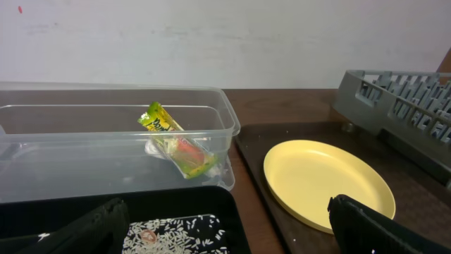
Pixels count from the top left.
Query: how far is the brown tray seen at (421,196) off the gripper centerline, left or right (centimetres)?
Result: right: 30.2
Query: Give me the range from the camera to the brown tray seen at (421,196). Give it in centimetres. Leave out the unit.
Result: 35.2
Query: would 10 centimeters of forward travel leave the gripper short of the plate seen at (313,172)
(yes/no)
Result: yes
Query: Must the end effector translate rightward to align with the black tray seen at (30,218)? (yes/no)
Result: no
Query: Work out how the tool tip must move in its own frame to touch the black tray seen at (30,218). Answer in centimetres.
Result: left: 19.7, down: 11.0 and forward: 9.3
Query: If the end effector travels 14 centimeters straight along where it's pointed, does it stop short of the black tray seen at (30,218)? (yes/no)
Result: no
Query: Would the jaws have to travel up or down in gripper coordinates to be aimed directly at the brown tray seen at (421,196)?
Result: down
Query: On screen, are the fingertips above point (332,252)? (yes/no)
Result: yes
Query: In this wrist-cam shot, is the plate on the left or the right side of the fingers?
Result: right
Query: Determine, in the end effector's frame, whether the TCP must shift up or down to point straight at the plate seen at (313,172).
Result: down
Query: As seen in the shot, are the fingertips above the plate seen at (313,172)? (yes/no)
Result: no
